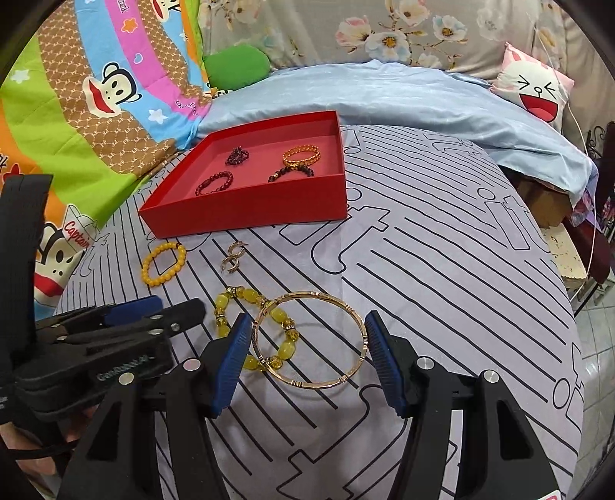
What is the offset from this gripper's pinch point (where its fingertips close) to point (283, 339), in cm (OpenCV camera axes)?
(-1.9, 2.1, 3.5)

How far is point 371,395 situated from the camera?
12.8cm

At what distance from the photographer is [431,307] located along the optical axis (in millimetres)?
158

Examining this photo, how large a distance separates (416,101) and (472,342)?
0.533 meters

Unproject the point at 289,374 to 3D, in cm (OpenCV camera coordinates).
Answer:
(-1.3, 7.7, 14.6)

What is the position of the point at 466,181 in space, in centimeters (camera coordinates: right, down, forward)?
(20.4, -10.0, 24.8)

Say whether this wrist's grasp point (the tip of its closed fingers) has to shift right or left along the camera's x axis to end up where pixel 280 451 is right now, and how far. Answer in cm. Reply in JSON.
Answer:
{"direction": "left", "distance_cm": 1.9}

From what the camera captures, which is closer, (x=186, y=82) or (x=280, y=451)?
(x=280, y=451)

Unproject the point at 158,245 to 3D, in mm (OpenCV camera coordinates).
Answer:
(-190, -17, 259)

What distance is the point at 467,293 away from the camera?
0.157 metres

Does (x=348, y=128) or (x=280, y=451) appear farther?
(x=348, y=128)

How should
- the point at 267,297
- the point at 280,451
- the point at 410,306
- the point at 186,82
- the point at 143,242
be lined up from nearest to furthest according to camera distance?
the point at 280,451 → the point at 410,306 → the point at 267,297 → the point at 143,242 → the point at 186,82

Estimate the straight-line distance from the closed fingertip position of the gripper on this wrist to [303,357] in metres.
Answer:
0.039

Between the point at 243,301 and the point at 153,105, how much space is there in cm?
65.8

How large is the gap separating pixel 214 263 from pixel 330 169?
0.615 ft

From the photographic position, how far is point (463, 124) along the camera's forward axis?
0.376 meters

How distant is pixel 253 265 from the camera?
214 millimetres

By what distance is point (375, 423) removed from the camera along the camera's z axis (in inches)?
4.55

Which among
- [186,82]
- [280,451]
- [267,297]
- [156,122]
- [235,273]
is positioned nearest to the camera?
[280,451]

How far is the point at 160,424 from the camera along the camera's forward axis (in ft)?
0.404

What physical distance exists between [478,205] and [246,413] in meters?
0.299

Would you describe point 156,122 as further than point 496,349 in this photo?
Yes

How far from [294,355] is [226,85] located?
1170 millimetres

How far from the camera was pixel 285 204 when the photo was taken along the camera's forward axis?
217 millimetres

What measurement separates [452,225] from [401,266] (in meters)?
0.079

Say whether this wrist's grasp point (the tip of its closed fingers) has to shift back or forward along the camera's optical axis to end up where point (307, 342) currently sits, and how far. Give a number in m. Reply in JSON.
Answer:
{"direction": "forward", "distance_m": 0.031}

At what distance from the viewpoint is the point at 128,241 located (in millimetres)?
283
